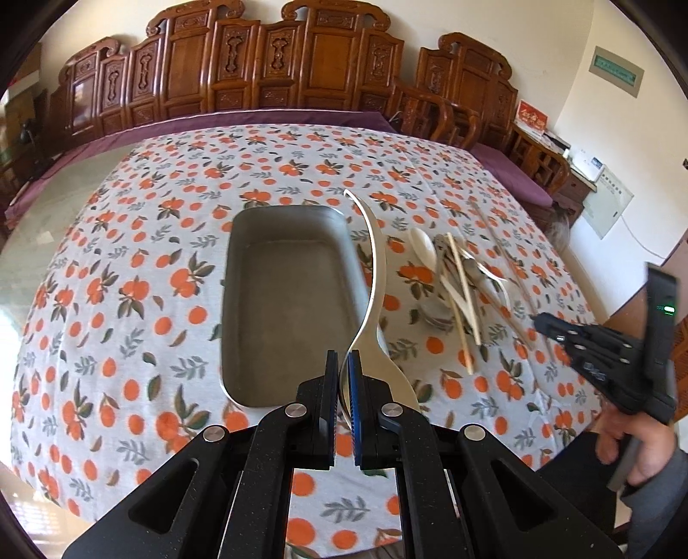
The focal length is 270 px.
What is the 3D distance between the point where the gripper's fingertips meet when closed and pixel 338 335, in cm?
12.5

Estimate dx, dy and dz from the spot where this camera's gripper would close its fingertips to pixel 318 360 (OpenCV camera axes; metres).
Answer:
(-0.023, 0.027, 0.107)

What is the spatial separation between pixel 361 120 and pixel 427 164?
0.645 meters

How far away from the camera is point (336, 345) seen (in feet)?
0.817

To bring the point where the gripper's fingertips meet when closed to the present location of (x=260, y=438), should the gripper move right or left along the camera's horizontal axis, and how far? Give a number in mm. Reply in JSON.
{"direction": "left", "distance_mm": 23}

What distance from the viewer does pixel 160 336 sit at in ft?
0.713

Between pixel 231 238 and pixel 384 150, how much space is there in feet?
1.545

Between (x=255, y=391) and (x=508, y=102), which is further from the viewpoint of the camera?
(x=508, y=102)

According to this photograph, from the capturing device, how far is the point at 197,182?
0.373 meters

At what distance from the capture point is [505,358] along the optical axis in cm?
27.0

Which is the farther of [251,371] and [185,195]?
[185,195]

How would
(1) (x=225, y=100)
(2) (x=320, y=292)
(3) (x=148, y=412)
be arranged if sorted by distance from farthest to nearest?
(1) (x=225, y=100), (2) (x=320, y=292), (3) (x=148, y=412)

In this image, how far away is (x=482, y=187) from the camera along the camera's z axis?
549 mm

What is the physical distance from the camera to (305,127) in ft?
1.895

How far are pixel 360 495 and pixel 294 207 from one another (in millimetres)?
291

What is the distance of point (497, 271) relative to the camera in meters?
0.363

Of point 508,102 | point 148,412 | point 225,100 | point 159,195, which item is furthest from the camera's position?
point 508,102

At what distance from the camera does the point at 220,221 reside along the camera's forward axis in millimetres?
325

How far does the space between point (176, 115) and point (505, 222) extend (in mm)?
1440

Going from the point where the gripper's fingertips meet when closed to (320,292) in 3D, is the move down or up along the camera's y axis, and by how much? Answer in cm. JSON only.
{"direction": "up", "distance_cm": 3.5}

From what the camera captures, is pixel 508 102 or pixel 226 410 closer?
pixel 226 410

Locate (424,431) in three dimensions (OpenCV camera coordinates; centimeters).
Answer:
(2.3, 3.9, 6.5)

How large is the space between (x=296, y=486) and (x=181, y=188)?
450mm

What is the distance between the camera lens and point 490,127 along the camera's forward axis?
1.186 m

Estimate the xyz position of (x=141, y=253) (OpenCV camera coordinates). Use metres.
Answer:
(-0.267, -0.052, 0.271)

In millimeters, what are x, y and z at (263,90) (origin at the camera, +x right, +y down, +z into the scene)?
(-377, -955, 935)

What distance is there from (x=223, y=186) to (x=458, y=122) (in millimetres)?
930
